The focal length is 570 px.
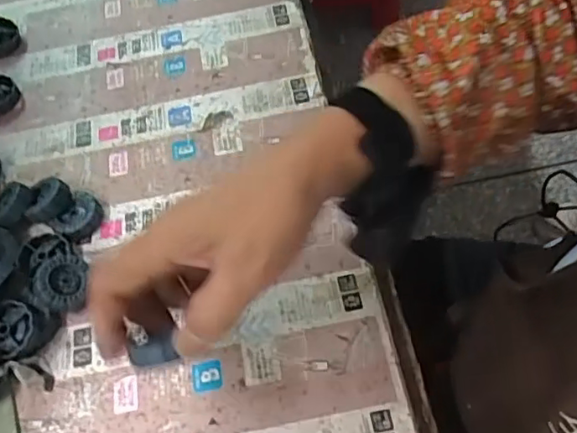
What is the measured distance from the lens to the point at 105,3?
1.837 feet

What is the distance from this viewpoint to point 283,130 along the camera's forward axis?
47.1 centimetres

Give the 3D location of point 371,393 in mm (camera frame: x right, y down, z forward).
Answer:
(54, 113, 365)

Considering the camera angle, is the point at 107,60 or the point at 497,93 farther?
the point at 107,60

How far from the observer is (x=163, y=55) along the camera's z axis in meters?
0.521

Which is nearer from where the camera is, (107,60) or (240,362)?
(240,362)

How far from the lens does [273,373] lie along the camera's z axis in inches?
14.92

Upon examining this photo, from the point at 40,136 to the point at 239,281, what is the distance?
0.305 m

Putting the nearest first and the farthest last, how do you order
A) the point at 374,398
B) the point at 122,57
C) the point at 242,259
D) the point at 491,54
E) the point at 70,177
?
the point at 242,259 < the point at 491,54 < the point at 374,398 < the point at 70,177 < the point at 122,57

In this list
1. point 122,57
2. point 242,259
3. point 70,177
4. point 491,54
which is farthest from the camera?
point 122,57

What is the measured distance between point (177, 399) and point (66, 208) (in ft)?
0.561

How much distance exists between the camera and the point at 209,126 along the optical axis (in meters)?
0.483

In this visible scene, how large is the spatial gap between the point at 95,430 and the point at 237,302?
168 millimetres

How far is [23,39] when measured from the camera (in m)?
0.553

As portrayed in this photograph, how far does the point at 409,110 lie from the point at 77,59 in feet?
1.151

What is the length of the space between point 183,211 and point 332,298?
6.00 inches

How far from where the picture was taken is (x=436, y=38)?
331mm

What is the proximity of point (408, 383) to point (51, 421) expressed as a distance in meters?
0.236

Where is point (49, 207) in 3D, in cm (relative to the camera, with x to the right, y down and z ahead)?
(-18.2, -0.7, 43.5)

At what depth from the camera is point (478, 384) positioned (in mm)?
400

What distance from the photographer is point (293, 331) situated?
1.285ft

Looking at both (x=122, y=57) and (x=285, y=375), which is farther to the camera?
(x=122, y=57)

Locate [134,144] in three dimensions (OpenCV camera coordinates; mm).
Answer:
(-130, -60, 483)
